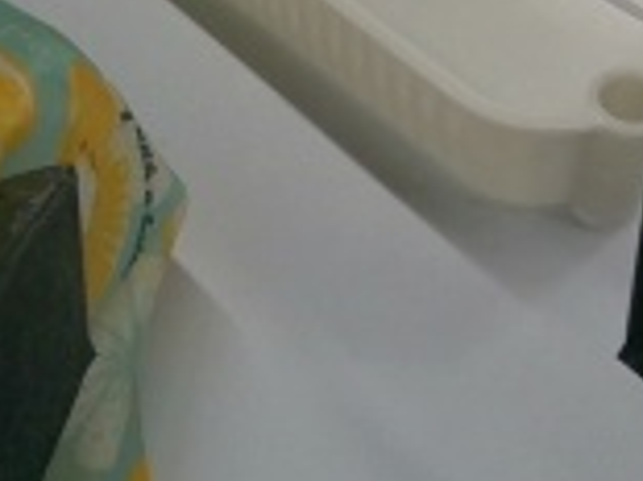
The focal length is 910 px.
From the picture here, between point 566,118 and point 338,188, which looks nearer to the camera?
point 566,118

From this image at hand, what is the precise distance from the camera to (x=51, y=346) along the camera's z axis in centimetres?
8.9

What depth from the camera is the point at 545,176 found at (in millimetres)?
194

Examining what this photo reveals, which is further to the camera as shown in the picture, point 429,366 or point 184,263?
point 184,263

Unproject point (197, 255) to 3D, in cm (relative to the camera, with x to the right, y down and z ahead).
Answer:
(-3.0, 0.3, 21.8)

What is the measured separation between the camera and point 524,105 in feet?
0.733

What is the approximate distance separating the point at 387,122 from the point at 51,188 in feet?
0.467

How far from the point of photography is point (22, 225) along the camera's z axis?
0.085m

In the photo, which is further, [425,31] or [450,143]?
[425,31]

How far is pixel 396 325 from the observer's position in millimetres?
202

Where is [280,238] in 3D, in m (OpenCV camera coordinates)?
(-0.010, -0.001, 0.218)

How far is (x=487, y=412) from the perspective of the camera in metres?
0.189

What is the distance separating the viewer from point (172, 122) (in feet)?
0.788

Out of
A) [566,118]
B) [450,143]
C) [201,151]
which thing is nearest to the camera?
[566,118]

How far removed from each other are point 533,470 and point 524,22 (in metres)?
0.118

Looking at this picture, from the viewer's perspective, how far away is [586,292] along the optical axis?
19.9cm

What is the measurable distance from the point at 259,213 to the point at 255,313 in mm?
27

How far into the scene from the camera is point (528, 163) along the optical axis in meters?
0.191

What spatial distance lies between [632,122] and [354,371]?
0.078m

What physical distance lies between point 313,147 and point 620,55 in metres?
0.081

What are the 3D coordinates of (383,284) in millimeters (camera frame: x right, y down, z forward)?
(14, 10, 208)

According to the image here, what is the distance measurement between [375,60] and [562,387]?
83 mm

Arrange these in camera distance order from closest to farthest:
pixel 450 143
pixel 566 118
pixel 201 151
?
pixel 566 118, pixel 450 143, pixel 201 151
